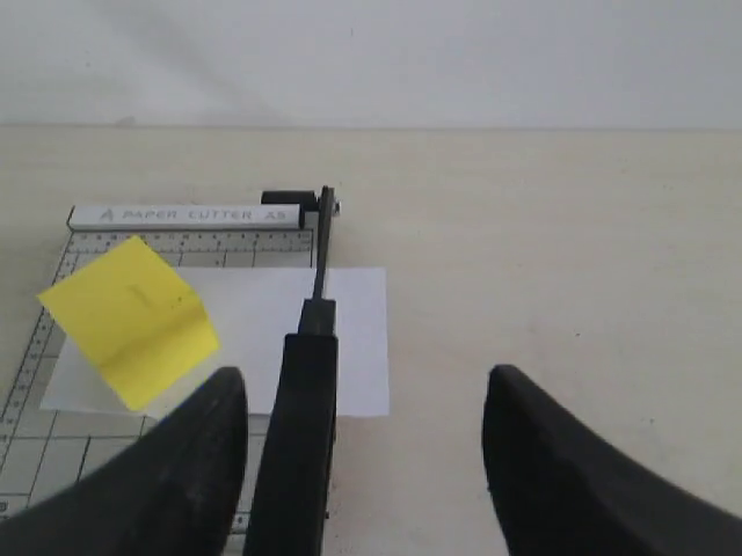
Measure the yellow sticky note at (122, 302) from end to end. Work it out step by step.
Actual size ≈ 8.4 cm
Opposite edges: (90, 262), (181, 377)
Size in pixels = √((181 − 90)² + (377 − 262)²) = 147 px
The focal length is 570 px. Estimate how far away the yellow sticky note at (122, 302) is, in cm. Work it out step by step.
Distance from the camera = focal length × actual size / size in pixels = 570 × 8.4 / 147 = 32.6 cm
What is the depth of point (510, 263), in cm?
45.6
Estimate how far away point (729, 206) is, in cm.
49.6
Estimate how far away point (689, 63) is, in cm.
49.9
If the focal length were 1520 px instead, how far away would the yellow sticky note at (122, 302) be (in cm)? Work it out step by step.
Distance from the camera = focal length × actual size / size in pixels = 1520 × 8.4 / 147 = 86.9 cm
